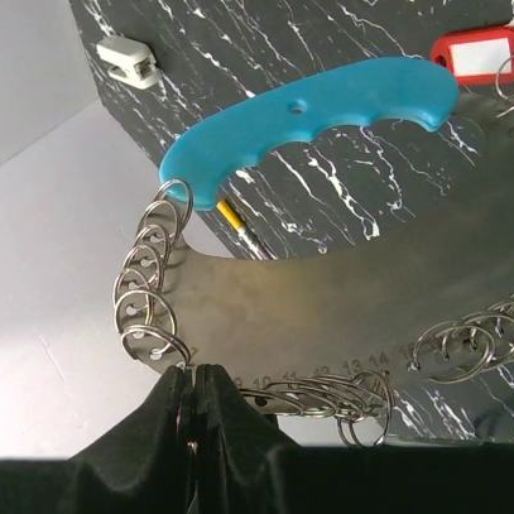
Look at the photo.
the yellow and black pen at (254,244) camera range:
62.6 centimetres.
